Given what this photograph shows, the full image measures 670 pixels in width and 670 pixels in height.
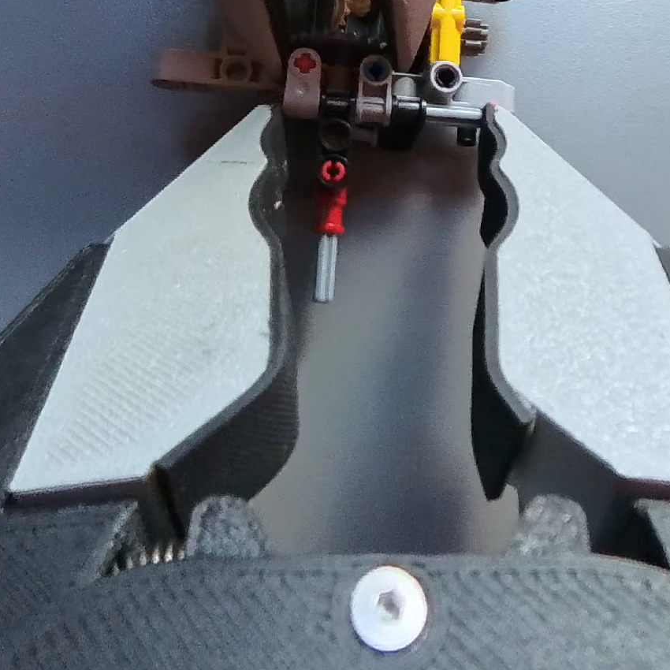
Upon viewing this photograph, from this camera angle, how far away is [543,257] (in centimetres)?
8.9

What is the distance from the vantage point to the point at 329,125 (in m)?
0.137

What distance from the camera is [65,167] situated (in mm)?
162

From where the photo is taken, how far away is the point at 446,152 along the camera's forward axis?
155mm

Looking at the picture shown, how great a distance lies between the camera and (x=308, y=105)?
13.2cm

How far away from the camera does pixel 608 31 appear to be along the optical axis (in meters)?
0.154

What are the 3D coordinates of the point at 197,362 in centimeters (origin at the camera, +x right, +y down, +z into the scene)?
(-1.6, 0.2, 7.9)

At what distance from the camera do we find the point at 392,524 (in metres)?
0.153

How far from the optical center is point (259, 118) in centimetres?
11.9

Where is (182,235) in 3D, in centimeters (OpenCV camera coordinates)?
(-2.2, -1.6, 9.6)

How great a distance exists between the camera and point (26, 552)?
66 millimetres

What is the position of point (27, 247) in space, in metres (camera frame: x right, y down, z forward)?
(-0.075, -0.024, 0.162)
